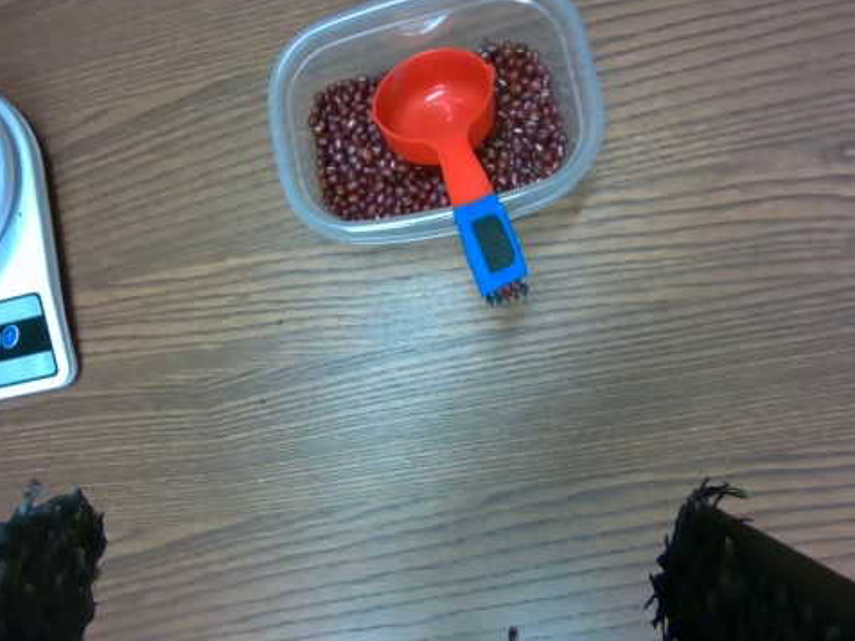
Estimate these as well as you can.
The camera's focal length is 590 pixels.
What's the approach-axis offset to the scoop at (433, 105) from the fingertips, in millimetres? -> Roughly 278 millimeters
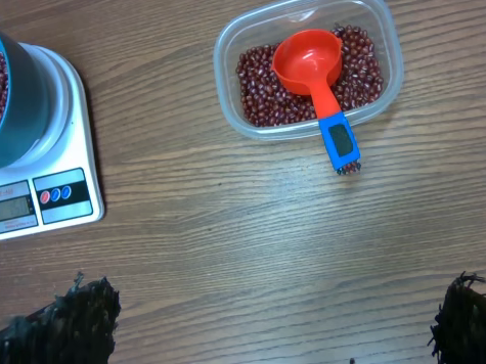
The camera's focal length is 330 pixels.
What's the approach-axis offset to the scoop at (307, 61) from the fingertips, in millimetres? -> Roughly 278 millimeters
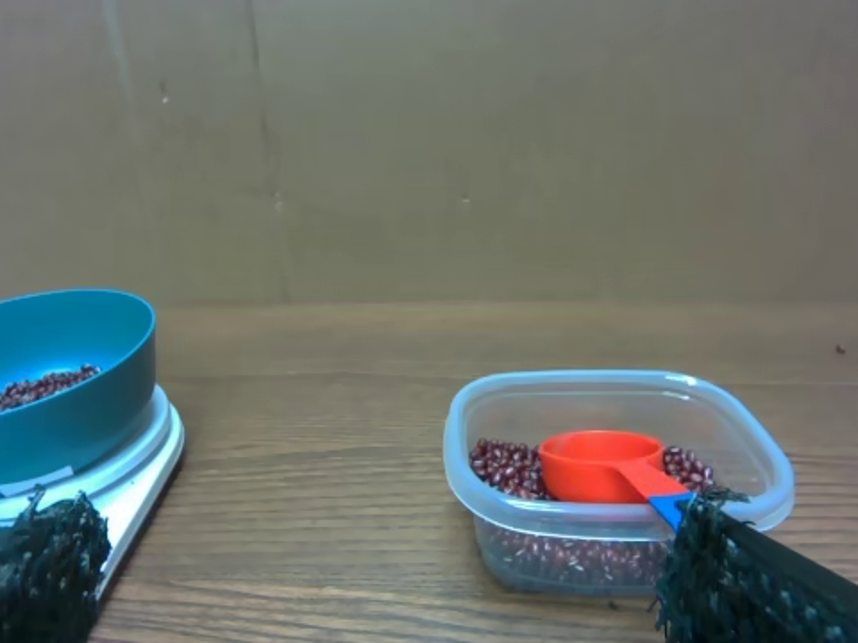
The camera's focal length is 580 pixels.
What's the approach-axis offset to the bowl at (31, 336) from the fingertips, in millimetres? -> Roughly 302 millimeters
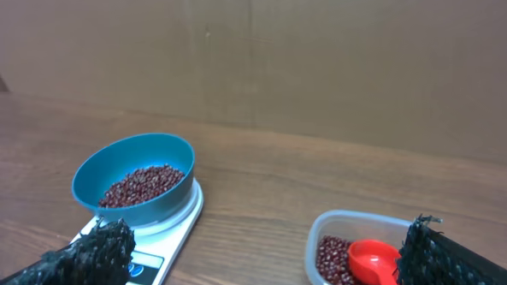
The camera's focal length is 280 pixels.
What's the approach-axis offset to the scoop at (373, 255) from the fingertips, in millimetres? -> Roughly 197 millimeters
